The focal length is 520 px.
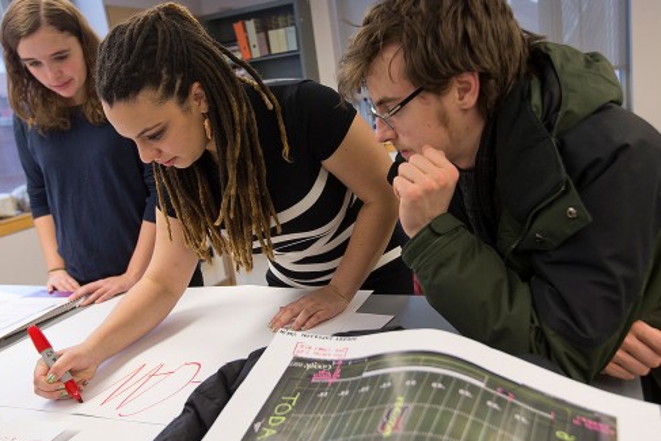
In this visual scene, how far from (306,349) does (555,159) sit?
43 centimetres

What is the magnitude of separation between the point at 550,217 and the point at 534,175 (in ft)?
0.22

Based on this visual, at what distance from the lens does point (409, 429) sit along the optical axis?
0.51 meters

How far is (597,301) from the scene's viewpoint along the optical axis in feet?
2.18

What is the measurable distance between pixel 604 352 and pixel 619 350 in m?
0.03

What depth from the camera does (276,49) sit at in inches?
178

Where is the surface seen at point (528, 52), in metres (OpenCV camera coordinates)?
(0.32, -0.27, 0.83)

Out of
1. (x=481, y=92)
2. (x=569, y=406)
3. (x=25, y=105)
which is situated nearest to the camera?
(x=569, y=406)

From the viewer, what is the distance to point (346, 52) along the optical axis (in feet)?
2.84

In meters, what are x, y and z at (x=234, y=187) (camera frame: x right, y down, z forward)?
(-0.19, -0.06, 1.04)

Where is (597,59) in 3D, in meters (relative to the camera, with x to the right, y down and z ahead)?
(0.41, -0.25, 0.78)

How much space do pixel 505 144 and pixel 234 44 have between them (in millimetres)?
4401

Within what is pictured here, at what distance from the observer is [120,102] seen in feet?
2.94

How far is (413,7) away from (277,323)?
0.61 metres

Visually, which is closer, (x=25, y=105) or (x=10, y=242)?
(x=25, y=105)

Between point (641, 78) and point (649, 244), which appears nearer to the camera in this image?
point (649, 244)

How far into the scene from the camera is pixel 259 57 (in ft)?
15.1

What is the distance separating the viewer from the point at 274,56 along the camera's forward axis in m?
4.55

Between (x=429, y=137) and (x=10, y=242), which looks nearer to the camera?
(x=429, y=137)

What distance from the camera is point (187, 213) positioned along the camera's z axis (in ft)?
3.69

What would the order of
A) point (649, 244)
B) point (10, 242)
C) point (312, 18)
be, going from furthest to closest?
point (312, 18) → point (10, 242) → point (649, 244)

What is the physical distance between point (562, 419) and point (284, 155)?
28.9 inches

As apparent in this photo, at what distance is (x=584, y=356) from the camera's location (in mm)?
671
